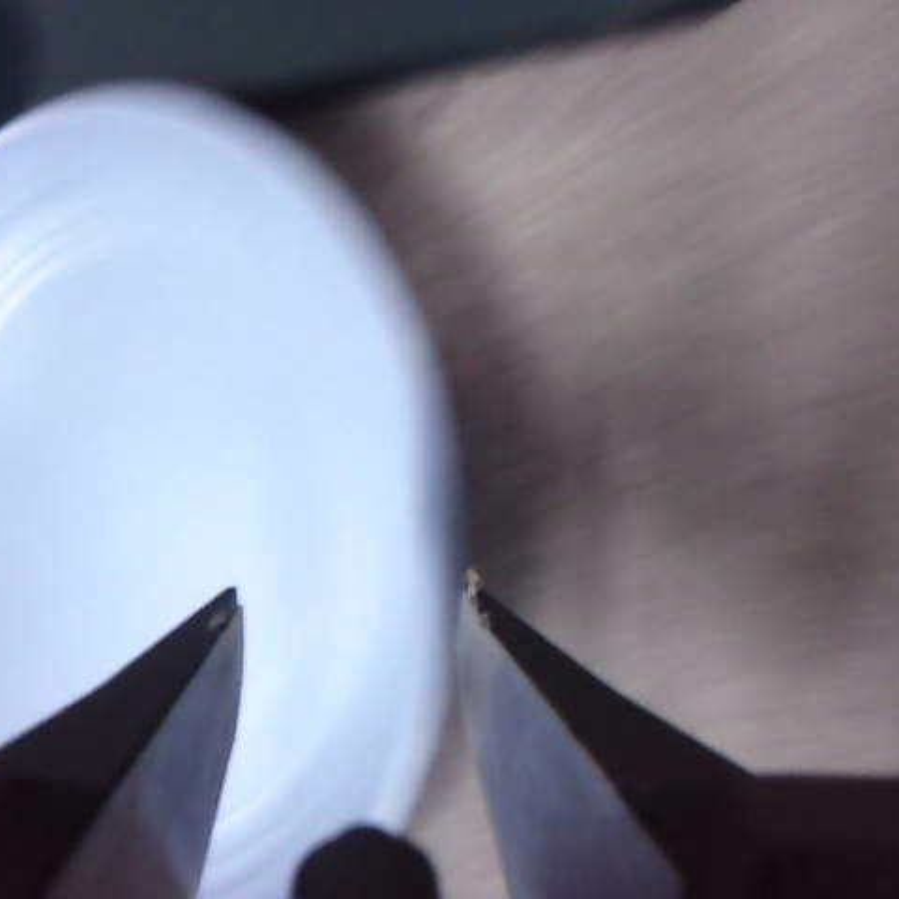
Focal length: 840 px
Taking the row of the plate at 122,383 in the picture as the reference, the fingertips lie below it.
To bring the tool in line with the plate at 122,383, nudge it left.
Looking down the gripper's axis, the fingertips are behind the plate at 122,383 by 10 centimetres.
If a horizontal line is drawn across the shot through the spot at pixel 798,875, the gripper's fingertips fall above it.
